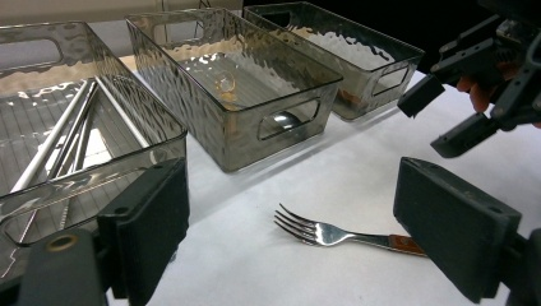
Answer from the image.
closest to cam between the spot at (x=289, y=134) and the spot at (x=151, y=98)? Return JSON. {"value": "spot at (x=151, y=98)"}
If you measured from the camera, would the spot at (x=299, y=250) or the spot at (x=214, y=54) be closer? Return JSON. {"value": "spot at (x=299, y=250)"}
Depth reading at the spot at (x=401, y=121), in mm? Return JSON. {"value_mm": 399}
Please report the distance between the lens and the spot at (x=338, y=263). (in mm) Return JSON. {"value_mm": 223}
